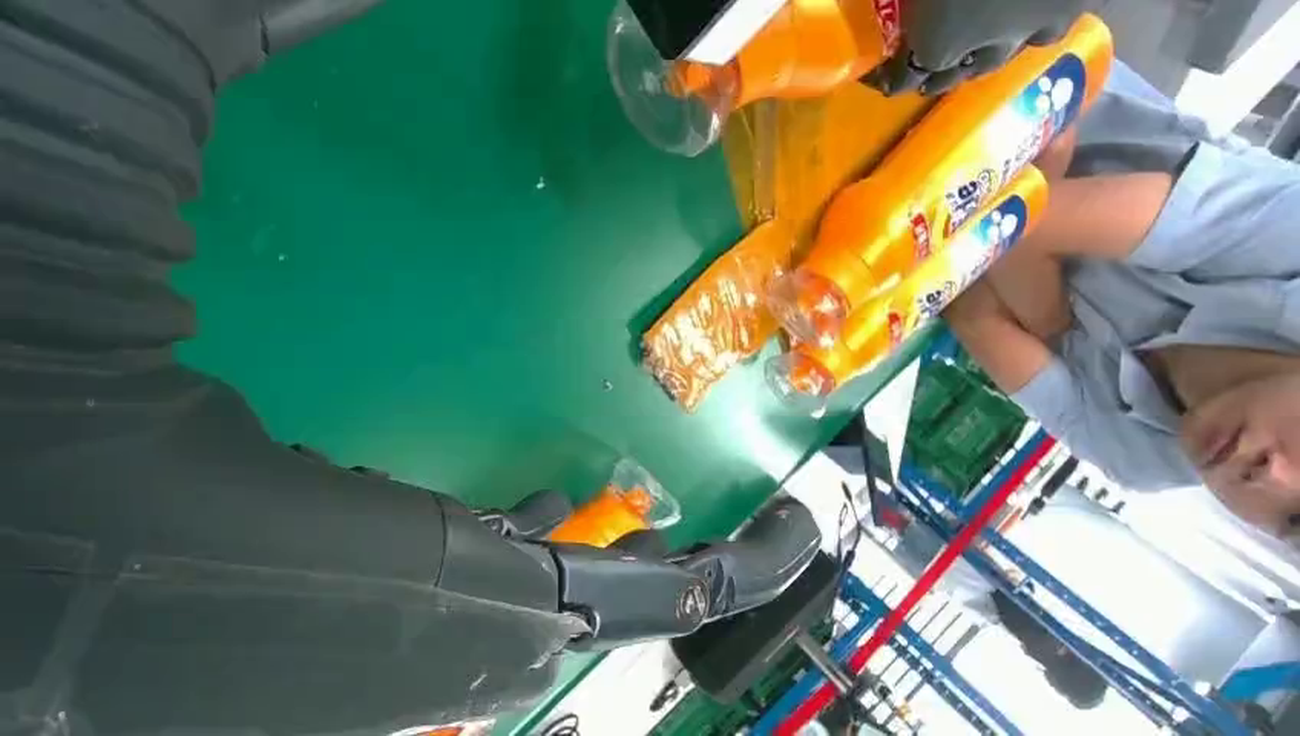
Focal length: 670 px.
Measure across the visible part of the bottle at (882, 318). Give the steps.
Real size: about 30.2 cm
Endpoints: (781, 395), (1048, 193)
Size in the image = sqrt((1048 - 781)^2 + (395 - 193)^2) = 335 px
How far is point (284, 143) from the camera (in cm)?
23.3
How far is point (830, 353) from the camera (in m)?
0.530
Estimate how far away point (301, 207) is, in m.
0.250
